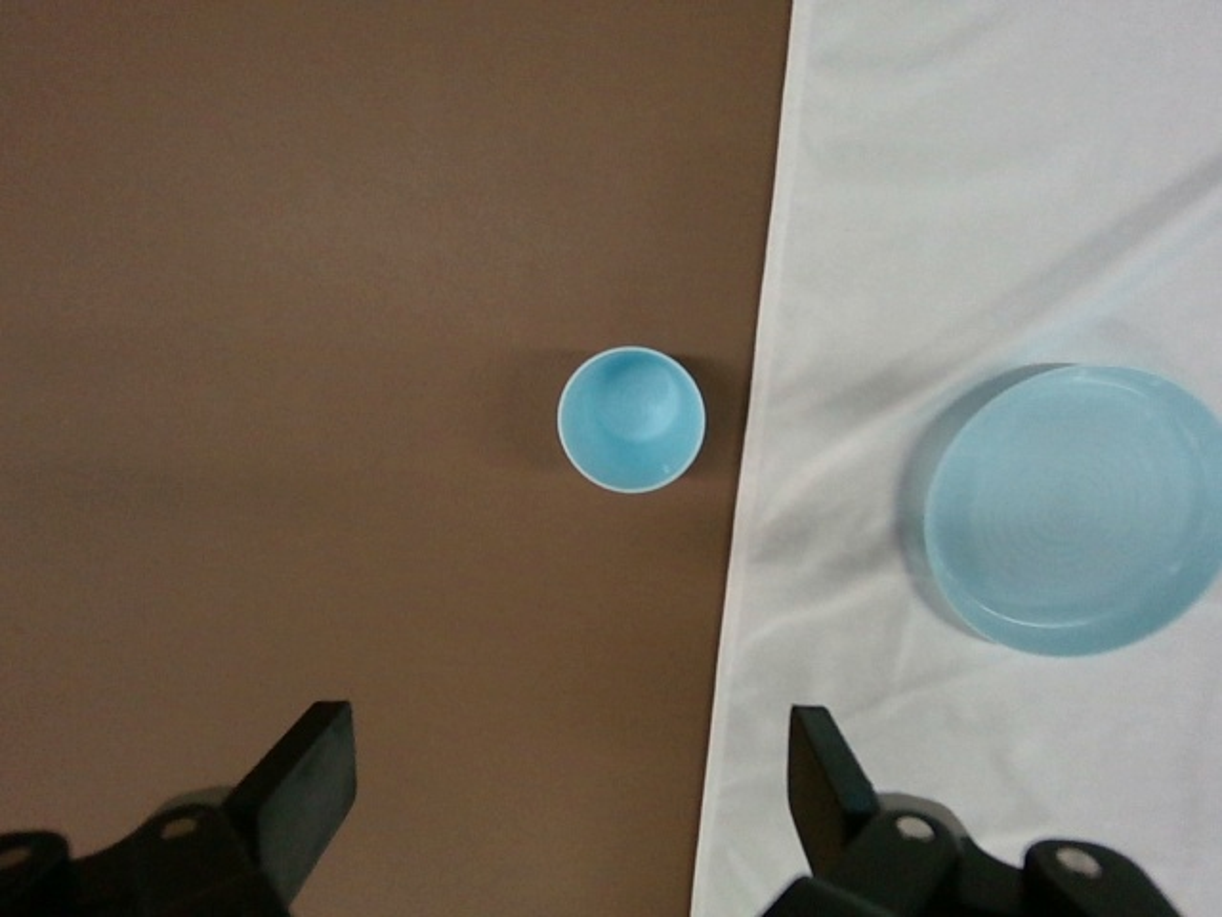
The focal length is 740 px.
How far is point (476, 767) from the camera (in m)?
0.532
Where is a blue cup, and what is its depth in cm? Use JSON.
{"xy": [632, 419], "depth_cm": 45.5}
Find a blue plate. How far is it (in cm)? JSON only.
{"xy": [1075, 507], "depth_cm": 46.0}
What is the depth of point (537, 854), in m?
0.545
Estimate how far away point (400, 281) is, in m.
0.461
